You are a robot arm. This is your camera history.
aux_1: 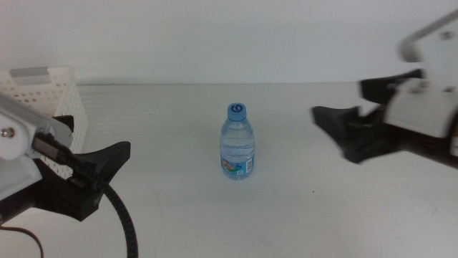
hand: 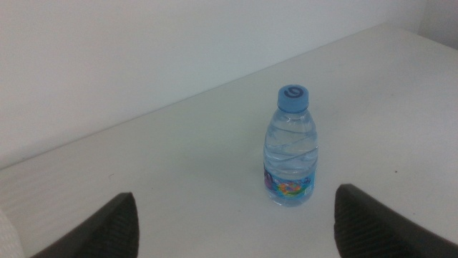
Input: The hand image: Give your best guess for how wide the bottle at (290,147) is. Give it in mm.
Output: ~59 millimetres
